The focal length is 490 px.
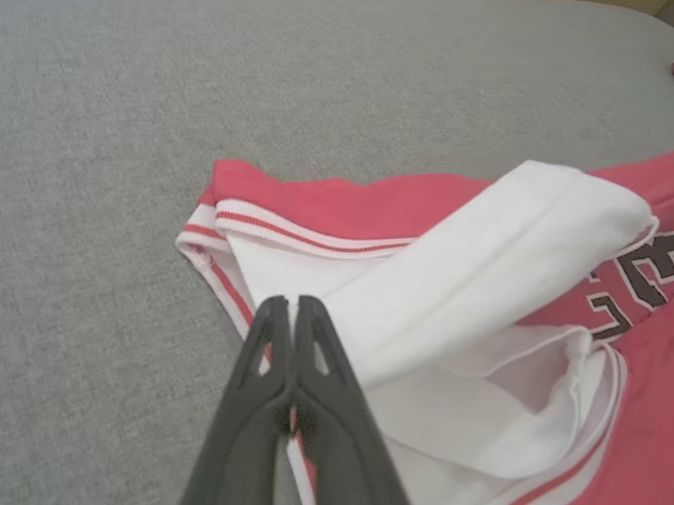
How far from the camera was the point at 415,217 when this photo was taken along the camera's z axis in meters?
0.220

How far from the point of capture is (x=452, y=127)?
0.946 feet

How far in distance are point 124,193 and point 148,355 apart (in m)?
0.070

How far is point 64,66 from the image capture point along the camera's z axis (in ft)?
0.730

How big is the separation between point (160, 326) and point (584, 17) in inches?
20.53

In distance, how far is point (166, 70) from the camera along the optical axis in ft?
0.797

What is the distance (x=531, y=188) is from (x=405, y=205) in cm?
6.9

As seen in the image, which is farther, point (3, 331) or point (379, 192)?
point (379, 192)

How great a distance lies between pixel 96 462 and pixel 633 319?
0.240 m

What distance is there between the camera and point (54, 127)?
0.198 metres

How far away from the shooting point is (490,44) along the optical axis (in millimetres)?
375

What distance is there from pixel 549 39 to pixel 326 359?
1.388ft

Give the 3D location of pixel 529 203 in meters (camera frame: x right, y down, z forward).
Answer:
(0.060, -0.015, 0.161)

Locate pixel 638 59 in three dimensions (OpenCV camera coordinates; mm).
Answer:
(271, -175, 470)

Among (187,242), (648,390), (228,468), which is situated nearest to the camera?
(228,468)

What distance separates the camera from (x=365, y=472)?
0.064 metres

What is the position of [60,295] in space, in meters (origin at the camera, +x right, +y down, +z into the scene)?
(-0.094, 0.015, 0.159)

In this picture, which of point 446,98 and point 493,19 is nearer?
point 446,98

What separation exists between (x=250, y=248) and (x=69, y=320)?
0.066 m

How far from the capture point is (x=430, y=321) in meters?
0.132

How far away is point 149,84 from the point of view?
232 millimetres

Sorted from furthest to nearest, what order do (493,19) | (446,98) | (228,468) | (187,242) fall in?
(493,19) → (446,98) → (187,242) → (228,468)

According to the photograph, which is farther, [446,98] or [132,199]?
[446,98]
